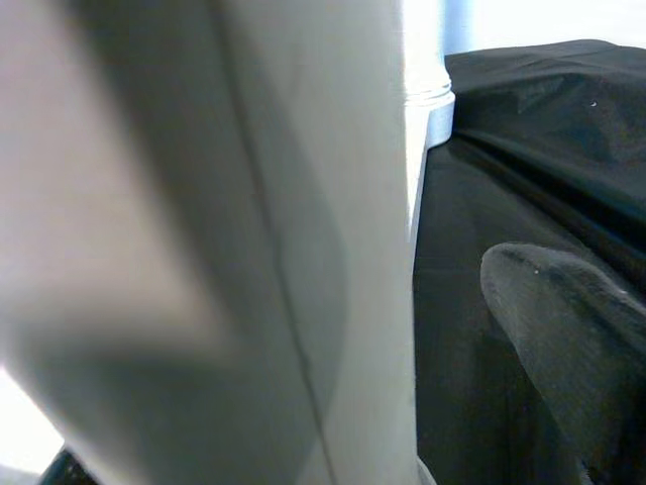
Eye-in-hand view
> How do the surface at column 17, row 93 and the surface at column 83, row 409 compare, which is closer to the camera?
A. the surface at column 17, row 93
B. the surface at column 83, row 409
B
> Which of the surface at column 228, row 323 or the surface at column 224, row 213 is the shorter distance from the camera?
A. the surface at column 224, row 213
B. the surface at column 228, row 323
B
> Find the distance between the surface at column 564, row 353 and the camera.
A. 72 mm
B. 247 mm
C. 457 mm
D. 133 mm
A
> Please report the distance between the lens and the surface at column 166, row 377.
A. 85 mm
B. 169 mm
A
